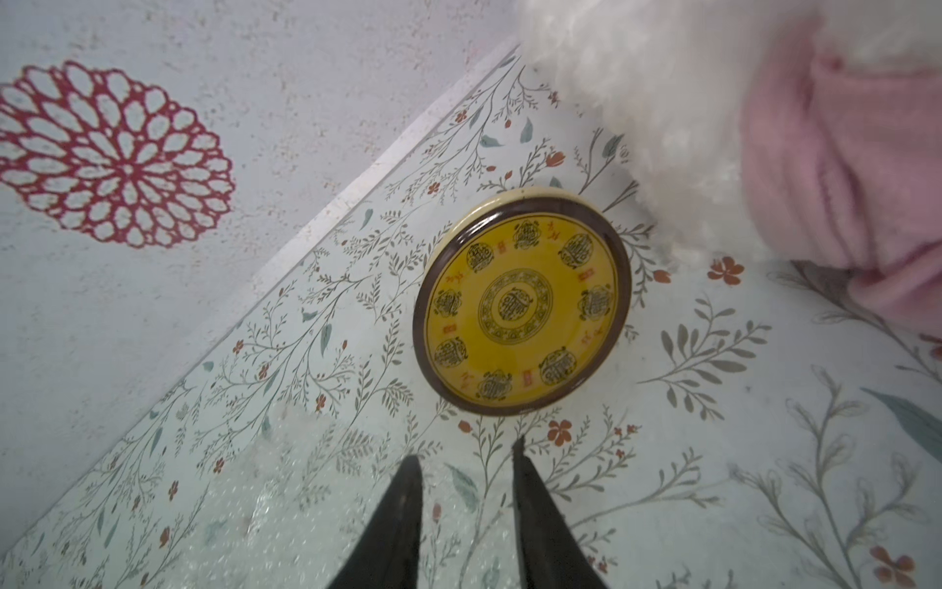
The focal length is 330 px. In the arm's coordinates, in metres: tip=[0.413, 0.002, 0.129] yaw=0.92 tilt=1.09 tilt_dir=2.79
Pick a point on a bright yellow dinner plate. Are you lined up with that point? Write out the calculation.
Bright yellow dinner plate: pixel (523, 305)
Going straight down, the gripper lands at: (572, 490)
Gap right in the picture ≈ -0.013 m
Gap up in the picture ≈ 0.102 m
Picture right, in the arm's axes = (cos(yaw), sin(yaw)) = (cos(0.92), sin(0.92)) = (0.606, 0.796)
Picture up, in the arm's axes = (-sin(yaw), cos(yaw)) = (-0.796, 0.606)
Move = gap right × picture right + gap up × picture up = -0.013 × (0.606, 0.796) + 0.102 × (-0.796, 0.606) = (-0.089, 0.051) m
Goal = tip + move = (0.413, 0.002) + (-0.089, 0.051) = (0.324, 0.053) m
Distance to move = √((-0.089)² + 0.051²) = 0.103 m
Lined up (within 0.02 m)? 0.103 ≥ 0.02, so no
